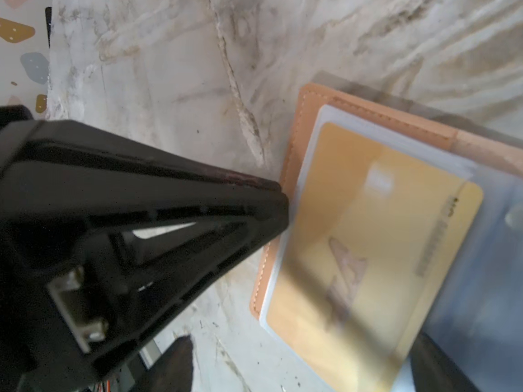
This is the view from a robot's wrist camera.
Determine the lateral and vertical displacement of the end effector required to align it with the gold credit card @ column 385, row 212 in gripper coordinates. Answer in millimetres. 26 to the right / 36 up
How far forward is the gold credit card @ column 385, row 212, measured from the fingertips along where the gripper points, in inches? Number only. 0.8
